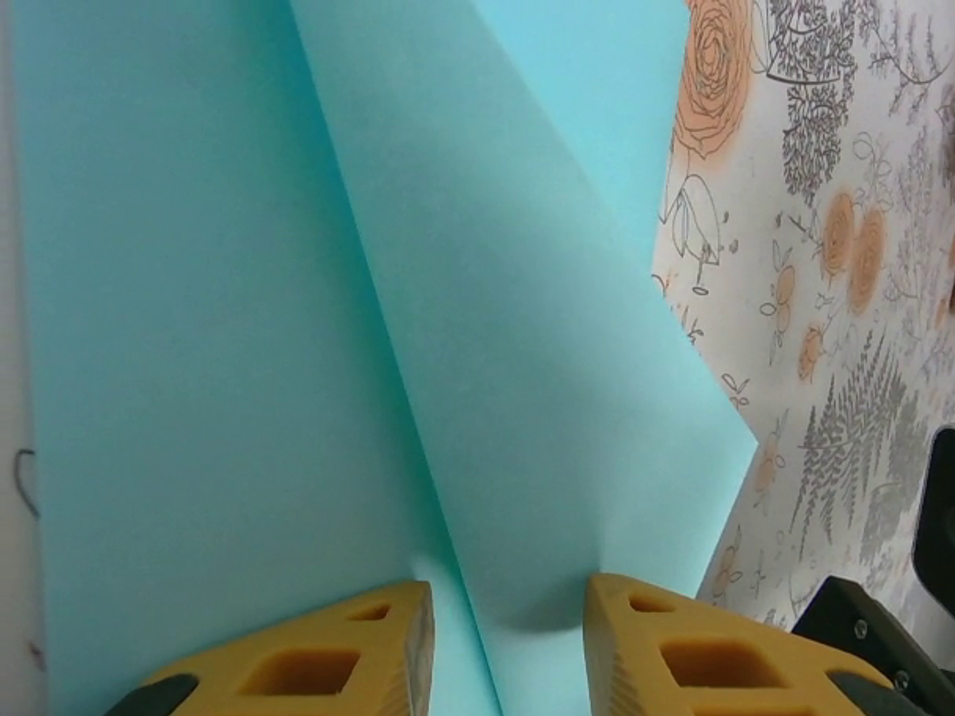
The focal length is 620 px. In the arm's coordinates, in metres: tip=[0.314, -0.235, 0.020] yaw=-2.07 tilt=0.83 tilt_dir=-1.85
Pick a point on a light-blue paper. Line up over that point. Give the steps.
Light-blue paper: pixel (253, 463)
Where the gripper would land: (476, 588)
Gap right in the picture ≈ -0.030 m
Gap up in the picture ≈ 0.030 m
Picture right, in the arm's axes = (cos(yaw), sin(yaw)) = (cos(-2.07), sin(-2.07)) = (-0.479, -0.878)
Picture up, in the arm's axes = (-sin(yaw), cos(yaw)) = (0.878, -0.479)
Move = gap right × picture right + gap up × picture up = -0.030 × (-0.479, -0.878) + 0.030 × (0.878, -0.479) = (0.041, 0.012) m
Goal = tip + move = (0.314, -0.235) + (0.041, 0.012) = (0.355, -0.223) m
Length of the move = √(0.041² + 0.012²) = 0.043 m
Already lined up (within 0.02 m)? 0.043 ≥ 0.02, so no
